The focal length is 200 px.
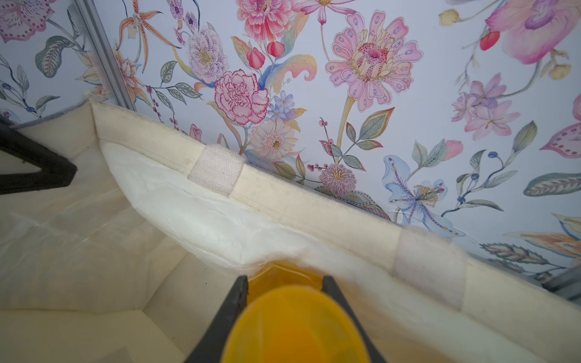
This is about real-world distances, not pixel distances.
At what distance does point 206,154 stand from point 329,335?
126mm

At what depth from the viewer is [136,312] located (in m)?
0.267

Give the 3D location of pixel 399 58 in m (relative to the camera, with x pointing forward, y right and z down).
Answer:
(0.332, 0.190, -0.177)

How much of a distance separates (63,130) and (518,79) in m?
0.514

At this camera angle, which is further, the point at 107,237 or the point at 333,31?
the point at 333,31

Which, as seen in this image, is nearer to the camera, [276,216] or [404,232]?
[404,232]

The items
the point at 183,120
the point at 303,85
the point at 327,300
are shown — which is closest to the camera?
the point at 327,300

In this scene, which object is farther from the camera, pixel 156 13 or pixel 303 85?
pixel 156 13

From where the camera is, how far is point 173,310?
28.3 centimetres

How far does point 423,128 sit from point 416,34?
5.78 inches

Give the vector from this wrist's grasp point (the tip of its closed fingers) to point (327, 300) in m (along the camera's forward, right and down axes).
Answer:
(-0.017, 0.016, -0.005)

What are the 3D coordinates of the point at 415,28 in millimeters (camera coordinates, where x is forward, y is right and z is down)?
(306, 200, -204)

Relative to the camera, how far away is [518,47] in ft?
0.897

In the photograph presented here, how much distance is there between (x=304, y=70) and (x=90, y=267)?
1.359 ft

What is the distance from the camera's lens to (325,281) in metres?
0.087

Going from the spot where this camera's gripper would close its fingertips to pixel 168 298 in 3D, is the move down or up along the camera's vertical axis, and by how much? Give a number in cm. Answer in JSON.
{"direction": "down", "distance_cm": 11.6}

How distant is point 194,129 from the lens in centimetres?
61.6

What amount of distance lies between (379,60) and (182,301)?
469 millimetres

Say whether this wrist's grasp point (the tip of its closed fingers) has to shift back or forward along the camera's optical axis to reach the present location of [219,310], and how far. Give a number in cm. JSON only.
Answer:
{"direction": "back", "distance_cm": 2.3}

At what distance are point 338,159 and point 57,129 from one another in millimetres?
442

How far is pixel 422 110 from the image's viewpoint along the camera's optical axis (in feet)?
1.179

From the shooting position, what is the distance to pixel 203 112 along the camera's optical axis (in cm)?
56.9

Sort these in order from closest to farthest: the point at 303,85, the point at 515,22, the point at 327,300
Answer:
the point at 327,300 → the point at 515,22 → the point at 303,85

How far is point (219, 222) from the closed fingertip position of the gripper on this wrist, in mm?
72

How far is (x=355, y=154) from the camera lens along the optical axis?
45.6 cm

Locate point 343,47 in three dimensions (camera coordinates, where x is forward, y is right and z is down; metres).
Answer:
(0.356, 0.105, -0.207)

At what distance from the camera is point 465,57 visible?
0.300 metres
